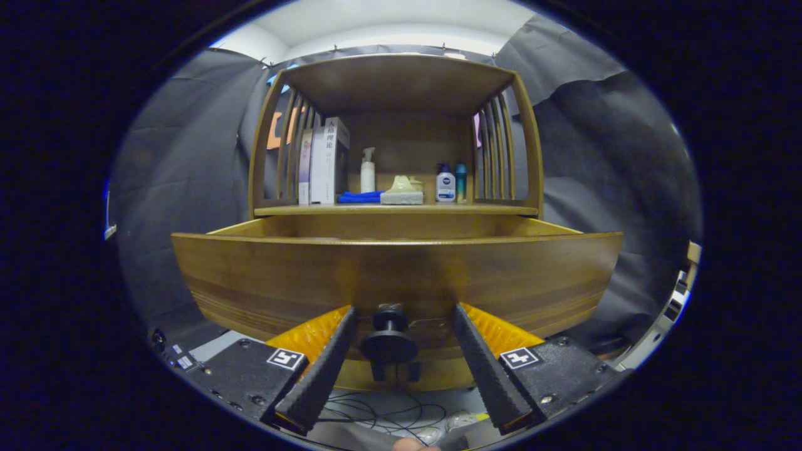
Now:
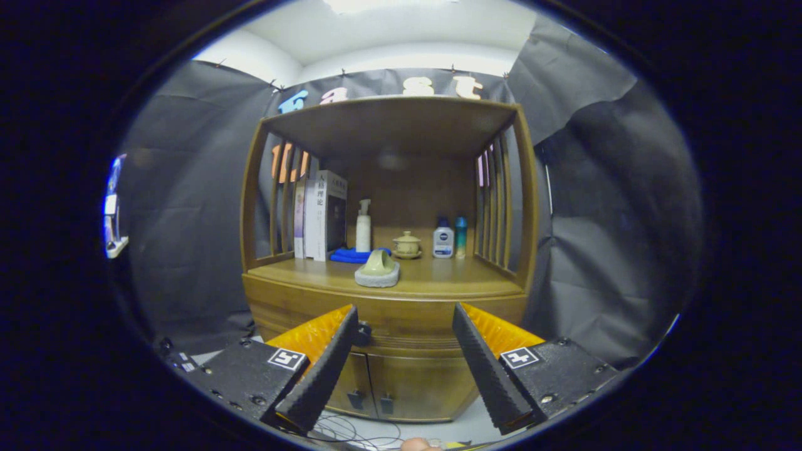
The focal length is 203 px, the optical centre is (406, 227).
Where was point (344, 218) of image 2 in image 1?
[347, 166]
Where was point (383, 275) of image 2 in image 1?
[411, 191]
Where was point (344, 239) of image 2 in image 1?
[347, 187]
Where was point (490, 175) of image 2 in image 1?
[488, 128]
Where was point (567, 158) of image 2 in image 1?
[551, 125]
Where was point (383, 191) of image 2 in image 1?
[385, 142]
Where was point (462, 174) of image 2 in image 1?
[459, 129]
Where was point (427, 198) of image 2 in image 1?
[427, 148]
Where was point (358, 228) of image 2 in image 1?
[363, 173]
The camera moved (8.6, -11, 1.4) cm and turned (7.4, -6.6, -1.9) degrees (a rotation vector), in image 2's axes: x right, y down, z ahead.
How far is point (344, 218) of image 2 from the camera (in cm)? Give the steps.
Match in image 1: (347, 166)
Lens distortion: too large to triangulate
Depth by eye ≈ 62.4 cm
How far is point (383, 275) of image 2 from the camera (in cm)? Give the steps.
Match in image 1: (411, 191)
Lens distortion: too large to triangulate
Depth by eye ≈ 31.9 cm
